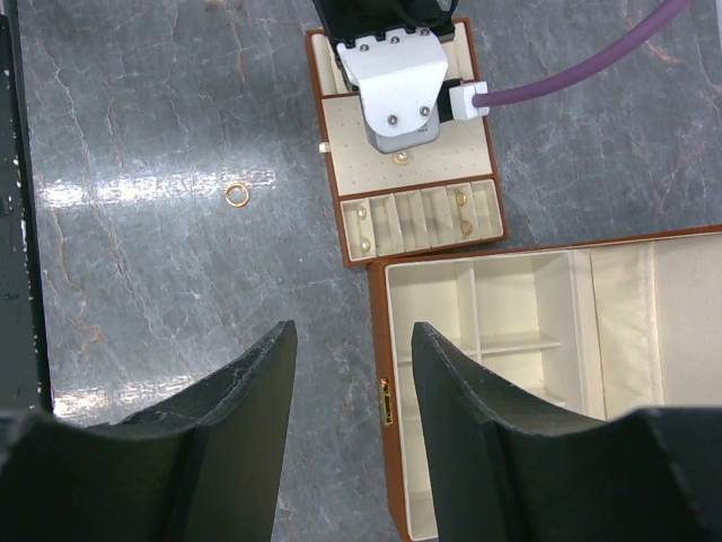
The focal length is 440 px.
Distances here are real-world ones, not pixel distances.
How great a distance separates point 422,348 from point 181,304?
31.1 centimetres

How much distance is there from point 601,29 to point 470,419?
0.534 meters

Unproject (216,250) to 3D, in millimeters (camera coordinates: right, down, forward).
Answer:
(-127, -19, 391)

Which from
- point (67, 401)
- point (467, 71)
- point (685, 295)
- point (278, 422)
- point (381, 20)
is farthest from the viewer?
point (467, 71)

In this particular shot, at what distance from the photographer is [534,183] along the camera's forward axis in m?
0.444

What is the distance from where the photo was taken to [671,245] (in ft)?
1.058

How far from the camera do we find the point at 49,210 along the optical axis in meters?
0.370

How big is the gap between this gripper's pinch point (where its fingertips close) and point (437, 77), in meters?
0.169

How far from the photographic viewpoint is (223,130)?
396 mm

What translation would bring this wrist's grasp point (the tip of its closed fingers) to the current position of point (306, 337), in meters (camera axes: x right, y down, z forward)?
(-0.046, 0.038, 0.253)

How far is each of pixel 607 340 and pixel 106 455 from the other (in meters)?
0.409

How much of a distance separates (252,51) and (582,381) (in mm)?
417

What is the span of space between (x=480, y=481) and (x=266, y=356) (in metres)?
0.060

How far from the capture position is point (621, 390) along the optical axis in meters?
0.366

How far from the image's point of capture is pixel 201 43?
1.297 feet

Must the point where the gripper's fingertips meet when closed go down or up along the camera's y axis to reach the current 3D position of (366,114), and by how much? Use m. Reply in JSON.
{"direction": "up", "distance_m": 0.110}

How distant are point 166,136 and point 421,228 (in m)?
0.241

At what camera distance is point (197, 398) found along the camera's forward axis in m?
0.086

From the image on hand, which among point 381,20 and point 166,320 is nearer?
point 381,20

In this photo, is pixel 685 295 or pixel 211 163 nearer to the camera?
pixel 685 295

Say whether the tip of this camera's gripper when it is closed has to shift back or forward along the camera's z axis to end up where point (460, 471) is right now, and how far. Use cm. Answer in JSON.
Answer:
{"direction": "back", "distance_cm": 6.7}

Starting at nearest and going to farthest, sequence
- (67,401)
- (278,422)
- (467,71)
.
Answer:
(278,422) < (67,401) < (467,71)

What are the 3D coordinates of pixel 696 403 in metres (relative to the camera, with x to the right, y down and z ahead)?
(0.246, 0.096, 0.318)

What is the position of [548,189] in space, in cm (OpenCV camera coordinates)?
(19.2, -8.4, 44.6)

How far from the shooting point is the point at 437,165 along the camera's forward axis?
404mm

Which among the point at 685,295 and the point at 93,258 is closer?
the point at 685,295

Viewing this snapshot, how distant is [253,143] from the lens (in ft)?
1.312
